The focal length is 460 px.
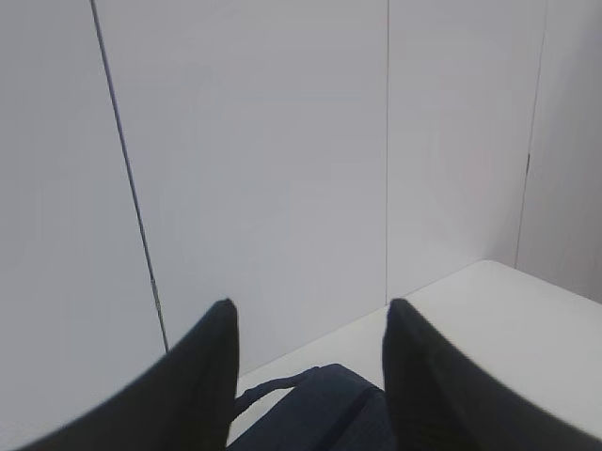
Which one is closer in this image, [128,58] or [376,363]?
[128,58]

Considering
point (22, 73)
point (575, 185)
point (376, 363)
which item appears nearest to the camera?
point (22, 73)

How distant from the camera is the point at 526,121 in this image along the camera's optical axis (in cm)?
75.6

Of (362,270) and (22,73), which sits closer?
(22,73)

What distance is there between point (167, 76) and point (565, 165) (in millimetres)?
743

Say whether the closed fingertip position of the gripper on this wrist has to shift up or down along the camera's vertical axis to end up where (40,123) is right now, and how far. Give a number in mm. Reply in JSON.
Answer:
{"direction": "up", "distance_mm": 109}

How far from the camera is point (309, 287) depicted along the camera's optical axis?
0.62m

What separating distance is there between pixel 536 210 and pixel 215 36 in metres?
0.68

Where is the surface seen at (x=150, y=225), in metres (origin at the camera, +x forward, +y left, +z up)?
(0.478, 0.155, -0.016)

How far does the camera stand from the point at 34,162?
1.325 ft

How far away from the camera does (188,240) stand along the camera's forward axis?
1.662ft

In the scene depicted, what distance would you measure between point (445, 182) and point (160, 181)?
16.90 inches

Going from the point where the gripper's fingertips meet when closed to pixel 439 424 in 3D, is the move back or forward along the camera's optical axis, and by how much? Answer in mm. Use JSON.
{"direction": "back", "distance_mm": 45}

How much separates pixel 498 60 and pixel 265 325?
0.50 meters

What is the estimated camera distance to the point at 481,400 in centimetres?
7.4

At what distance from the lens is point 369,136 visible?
595mm

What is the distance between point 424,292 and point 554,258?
375 millimetres

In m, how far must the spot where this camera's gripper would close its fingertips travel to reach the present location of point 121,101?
0.37

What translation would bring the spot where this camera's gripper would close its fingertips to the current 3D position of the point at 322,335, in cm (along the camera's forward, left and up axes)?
(54.6, -2.8, -14.6)

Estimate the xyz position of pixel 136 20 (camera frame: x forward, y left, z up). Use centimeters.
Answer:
(41.1, 14.5, 16.8)

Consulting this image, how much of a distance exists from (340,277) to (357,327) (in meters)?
0.09

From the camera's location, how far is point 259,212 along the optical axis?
1.784 feet

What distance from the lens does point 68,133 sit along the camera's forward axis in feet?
1.34

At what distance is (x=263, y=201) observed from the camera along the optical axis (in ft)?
1.78

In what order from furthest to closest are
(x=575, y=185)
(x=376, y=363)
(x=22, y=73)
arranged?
1. (x=575, y=185)
2. (x=376, y=363)
3. (x=22, y=73)

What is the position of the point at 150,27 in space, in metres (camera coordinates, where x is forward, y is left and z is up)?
(0.419, 0.136, 0.164)

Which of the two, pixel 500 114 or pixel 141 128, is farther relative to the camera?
pixel 500 114
